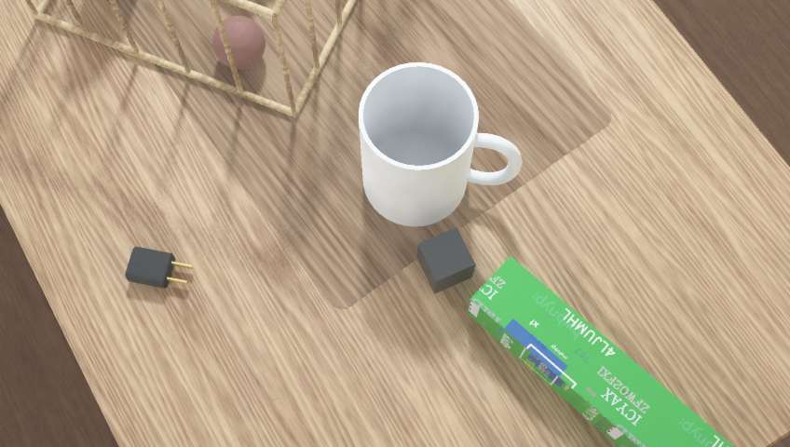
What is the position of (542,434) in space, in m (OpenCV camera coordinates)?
(0.106, 0.152, 0.674)

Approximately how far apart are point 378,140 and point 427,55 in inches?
3.81

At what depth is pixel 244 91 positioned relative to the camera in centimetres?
76.3

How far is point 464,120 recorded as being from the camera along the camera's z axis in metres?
0.685

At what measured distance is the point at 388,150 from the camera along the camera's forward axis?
0.748 metres

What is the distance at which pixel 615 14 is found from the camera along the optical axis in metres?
0.800

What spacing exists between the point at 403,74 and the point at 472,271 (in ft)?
0.509

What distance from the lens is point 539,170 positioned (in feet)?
2.450

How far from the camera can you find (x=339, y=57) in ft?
2.569

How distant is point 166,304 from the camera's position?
0.707 meters

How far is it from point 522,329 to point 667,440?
0.402 ft

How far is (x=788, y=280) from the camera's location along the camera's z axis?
28.18 inches

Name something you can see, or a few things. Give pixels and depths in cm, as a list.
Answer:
- plug (153, 267): 70.1 cm
- cube (445, 260): 68.6 cm

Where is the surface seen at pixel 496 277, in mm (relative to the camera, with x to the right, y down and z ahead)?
(73, 39, 676)

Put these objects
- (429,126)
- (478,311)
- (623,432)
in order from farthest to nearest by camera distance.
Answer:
(429,126) > (478,311) > (623,432)

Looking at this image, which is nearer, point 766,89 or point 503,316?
point 503,316

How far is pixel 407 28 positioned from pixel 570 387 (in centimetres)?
33.3

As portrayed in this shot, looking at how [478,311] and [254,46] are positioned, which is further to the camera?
[254,46]
